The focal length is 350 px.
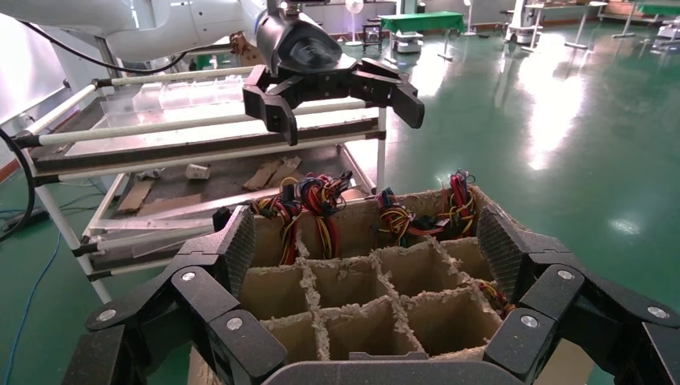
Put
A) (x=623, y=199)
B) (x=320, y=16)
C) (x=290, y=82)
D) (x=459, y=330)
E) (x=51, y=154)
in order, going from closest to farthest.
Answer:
(x=290, y=82) → (x=459, y=330) → (x=51, y=154) → (x=623, y=199) → (x=320, y=16)

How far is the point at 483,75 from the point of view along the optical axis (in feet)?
13.720

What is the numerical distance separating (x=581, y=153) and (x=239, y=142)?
8.363ft

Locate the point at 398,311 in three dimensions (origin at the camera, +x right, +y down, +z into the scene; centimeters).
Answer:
(5.9, 12.1, 36.8)

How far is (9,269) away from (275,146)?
5.044 ft

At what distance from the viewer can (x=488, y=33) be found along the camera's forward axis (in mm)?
6325

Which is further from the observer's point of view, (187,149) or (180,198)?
(180,198)

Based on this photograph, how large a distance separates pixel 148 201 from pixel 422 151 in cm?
187.1

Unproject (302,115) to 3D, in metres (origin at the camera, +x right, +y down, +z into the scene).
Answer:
(-0.135, -0.273, 1.186)

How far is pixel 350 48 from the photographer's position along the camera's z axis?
18.753 feet

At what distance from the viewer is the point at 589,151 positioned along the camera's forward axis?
2.561 m

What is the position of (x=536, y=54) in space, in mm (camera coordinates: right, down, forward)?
(2758, -2021, 4927)

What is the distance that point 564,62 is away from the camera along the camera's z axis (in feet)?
14.795

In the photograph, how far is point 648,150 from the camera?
8.365ft

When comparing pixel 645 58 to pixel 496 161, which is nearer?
pixel 496 161

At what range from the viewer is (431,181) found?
2283 mm

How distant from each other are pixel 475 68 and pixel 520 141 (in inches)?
83.92

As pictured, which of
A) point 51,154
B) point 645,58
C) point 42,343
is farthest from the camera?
point 645,58

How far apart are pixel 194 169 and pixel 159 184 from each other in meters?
0.175

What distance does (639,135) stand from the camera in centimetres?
274.9

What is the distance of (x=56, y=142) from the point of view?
96.8 cm

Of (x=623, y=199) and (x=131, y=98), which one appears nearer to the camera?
(x=131, y=98)

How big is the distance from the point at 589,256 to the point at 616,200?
617mm
